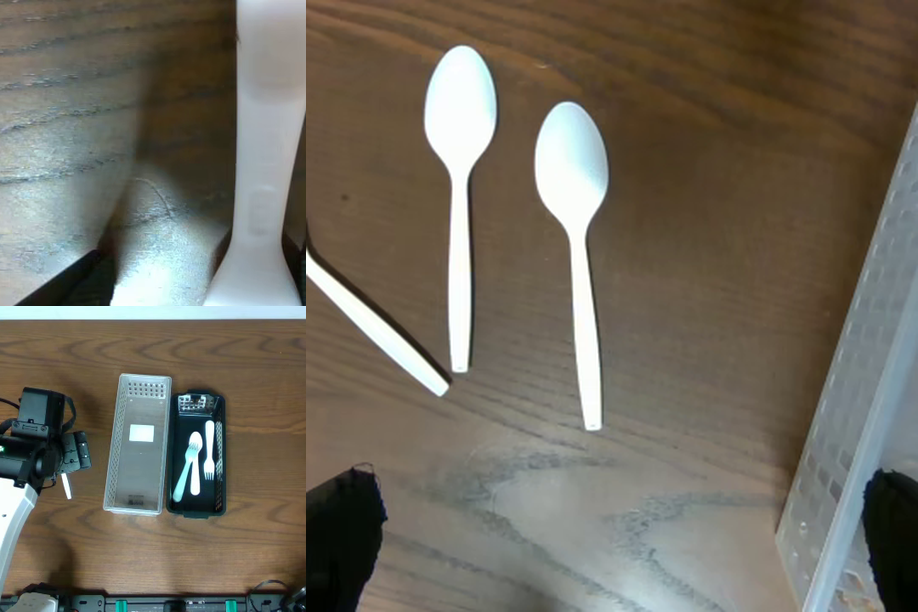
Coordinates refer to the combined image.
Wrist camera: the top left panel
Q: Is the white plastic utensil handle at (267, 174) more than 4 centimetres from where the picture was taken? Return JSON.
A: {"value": true}
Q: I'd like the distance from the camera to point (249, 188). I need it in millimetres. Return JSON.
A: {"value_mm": 81}
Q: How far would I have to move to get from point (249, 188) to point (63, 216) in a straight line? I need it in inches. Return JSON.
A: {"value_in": 2}
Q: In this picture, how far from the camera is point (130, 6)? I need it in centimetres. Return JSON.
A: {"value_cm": 8}
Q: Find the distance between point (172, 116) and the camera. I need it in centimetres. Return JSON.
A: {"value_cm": 8}
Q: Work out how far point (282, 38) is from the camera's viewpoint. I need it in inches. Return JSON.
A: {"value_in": 3}
